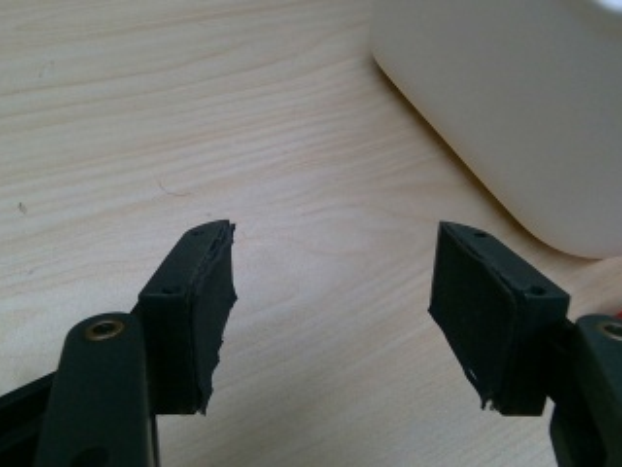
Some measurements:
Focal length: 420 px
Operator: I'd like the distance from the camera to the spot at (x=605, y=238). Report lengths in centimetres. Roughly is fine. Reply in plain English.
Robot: The camera is separated from the spot at (x=605, y=238) by 15 cm.
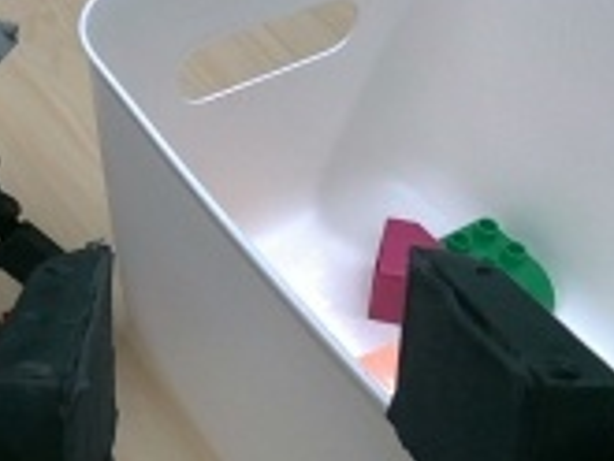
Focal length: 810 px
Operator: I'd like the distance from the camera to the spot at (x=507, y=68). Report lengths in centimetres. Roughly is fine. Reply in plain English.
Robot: The camera is separated from the spot at (x=507, y=68) by 34 cm.
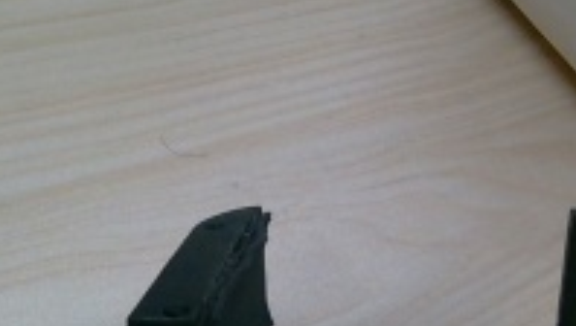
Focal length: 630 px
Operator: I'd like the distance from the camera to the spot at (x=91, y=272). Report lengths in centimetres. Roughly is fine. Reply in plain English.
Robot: The camera is separated from the spot at (x=91, y=272) by 15 cm.
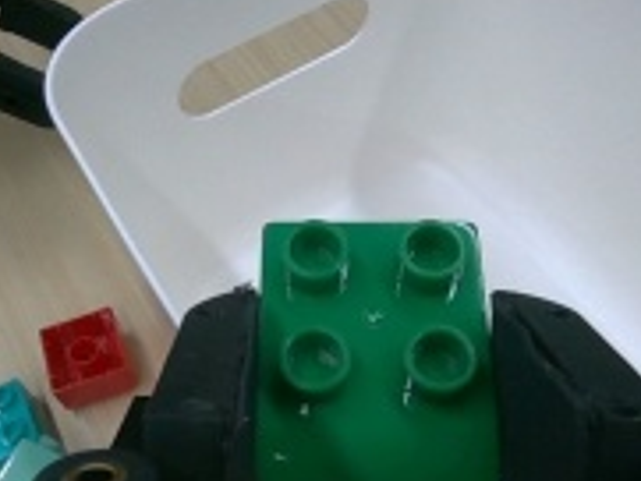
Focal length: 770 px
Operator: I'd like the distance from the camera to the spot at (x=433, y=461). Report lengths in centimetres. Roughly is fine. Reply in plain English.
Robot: The camera is separated from the spot at (x=433, y=461) by 9 cm.
